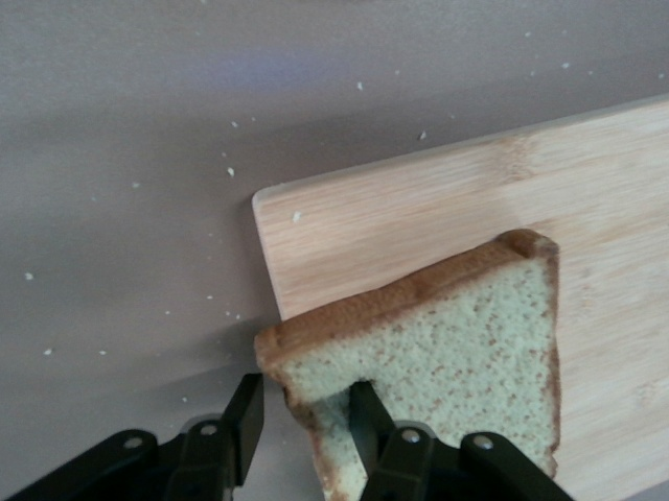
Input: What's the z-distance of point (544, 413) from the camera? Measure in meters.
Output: 0.174 meters
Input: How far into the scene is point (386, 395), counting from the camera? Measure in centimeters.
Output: 15.1 centimeters
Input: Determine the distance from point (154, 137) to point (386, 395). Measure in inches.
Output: 4.8 inches
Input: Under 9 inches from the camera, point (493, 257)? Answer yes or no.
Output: yes
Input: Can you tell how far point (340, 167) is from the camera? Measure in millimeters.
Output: 151 millimeters
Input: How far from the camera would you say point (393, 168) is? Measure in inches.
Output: 5.6 inches
